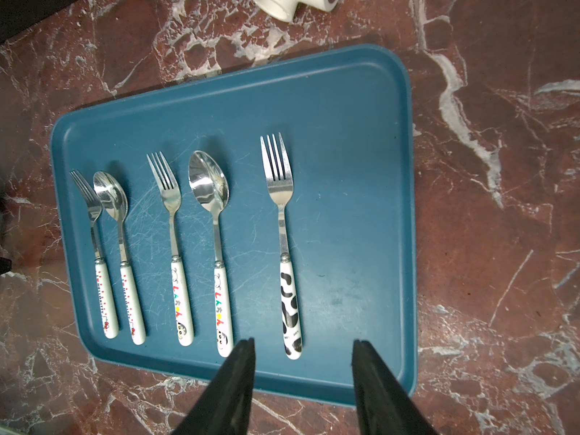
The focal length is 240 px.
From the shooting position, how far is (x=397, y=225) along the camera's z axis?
18.6 cm

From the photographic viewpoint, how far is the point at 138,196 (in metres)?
0.266

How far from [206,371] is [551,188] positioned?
0.332 metres

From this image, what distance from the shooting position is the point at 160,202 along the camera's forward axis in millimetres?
257

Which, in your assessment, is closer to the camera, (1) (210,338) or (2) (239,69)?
(2) (239,69)

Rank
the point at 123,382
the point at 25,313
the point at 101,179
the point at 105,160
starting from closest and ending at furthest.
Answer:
1. the point at 101,179
2. the point at 105,160
3. the point at 123,382
4. the point at 25,313

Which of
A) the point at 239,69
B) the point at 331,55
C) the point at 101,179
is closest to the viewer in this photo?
the point at 331,55

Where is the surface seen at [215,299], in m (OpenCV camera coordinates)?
(-0.070, 0.072, 0.236)

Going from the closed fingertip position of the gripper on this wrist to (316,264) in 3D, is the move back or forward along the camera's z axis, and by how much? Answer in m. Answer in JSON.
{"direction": "forward", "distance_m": 0.115}

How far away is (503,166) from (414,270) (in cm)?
9.2

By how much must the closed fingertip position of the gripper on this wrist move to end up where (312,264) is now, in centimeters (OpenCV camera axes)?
(1.4, -1.2, 11.6)

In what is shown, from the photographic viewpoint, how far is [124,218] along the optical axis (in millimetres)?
272

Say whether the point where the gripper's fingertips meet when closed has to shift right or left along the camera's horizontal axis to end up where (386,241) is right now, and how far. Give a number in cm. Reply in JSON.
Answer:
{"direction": "right", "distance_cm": 7.1}

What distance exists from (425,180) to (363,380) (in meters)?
0.149

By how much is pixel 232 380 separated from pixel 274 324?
16.5 centimetres

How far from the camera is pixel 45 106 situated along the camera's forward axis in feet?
1.007

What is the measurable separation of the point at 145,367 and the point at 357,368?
289mm

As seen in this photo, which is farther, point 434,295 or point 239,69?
point 239,69

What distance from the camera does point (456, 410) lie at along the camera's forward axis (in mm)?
192

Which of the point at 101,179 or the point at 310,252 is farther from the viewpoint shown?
the point at 101,179

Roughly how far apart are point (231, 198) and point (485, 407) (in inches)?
10.33

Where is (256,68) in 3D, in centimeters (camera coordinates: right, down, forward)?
(-2.7, -11.6, 20.3)

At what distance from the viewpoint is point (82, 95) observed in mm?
285

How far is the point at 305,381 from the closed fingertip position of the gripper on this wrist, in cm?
16.3

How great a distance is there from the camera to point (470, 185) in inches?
6.73

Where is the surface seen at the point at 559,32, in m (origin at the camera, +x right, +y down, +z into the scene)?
(0.172, -0.110, 0.146)

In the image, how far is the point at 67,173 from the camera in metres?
0.300
